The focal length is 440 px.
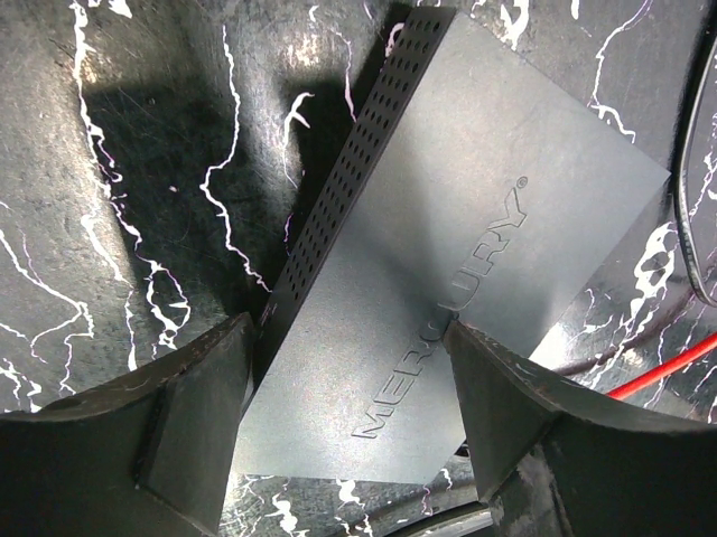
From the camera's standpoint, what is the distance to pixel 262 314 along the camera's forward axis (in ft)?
0.496

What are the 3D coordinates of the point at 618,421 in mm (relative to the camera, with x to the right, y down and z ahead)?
(40, 23, 66)

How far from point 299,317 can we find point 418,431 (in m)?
0.078

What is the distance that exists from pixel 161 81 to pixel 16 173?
0.044 m

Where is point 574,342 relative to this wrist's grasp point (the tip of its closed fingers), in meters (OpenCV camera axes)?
(0.110, 0.016, 0.071)

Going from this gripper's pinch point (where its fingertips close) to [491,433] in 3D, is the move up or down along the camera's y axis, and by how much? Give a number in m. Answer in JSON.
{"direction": "down", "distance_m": 0.020}

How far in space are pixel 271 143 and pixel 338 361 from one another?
0.231 ft

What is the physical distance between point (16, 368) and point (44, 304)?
0.026m

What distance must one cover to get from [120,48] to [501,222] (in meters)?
0.111

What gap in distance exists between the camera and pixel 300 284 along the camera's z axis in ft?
0.428

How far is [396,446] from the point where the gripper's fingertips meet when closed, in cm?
5.8

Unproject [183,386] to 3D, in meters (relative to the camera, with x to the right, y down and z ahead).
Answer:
(-0.035, 0.022, 0.085)

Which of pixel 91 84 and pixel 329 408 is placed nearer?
pixel 91 84

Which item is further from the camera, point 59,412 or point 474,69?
point 474,69

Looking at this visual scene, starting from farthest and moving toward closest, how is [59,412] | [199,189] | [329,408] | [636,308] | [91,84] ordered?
[636,308]
[329,408]
[199,189]
[91,84]
[59,412]

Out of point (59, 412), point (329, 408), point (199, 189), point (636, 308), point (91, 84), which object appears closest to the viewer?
point (59, 412)

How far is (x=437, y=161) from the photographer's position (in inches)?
4.61

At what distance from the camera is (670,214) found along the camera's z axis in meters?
0.193

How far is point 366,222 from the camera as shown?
0.394 ft

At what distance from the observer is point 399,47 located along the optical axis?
0.387 ft

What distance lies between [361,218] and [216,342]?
5.0 centimetres

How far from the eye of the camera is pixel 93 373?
0.145 m

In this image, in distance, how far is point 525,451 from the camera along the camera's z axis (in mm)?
86

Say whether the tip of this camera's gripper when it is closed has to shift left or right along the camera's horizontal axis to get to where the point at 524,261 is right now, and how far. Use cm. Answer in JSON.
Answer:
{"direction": "right", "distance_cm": 5.7}

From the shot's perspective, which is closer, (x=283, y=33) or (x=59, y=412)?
(x=59, y=412)

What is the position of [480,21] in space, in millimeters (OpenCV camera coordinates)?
(35, -73, 125)

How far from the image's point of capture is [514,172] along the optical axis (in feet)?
0.413
